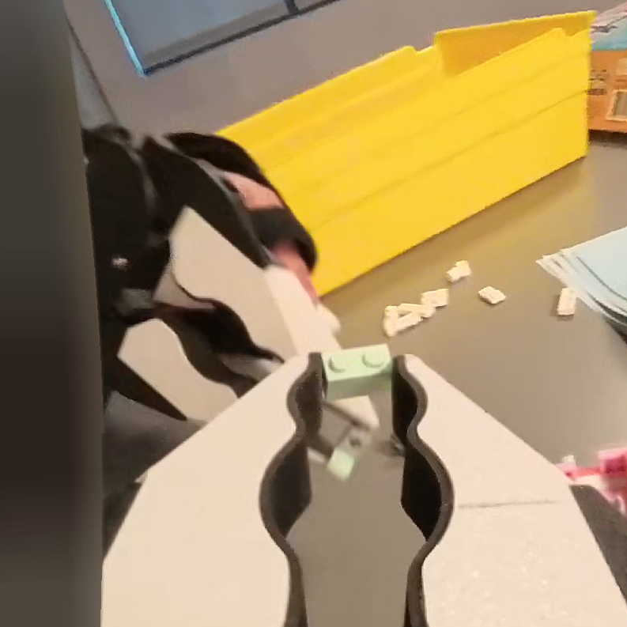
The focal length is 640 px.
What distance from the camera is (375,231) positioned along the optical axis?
477 mm

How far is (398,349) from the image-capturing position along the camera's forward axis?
14.79 inches

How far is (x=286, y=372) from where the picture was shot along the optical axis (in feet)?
0.410

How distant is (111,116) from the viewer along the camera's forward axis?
303.6 centimetres

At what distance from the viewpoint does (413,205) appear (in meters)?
0.483

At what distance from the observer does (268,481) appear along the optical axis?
0.309ft

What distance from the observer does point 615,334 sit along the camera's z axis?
313 millimetres

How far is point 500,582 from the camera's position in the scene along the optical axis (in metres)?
0.073

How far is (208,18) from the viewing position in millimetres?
3016
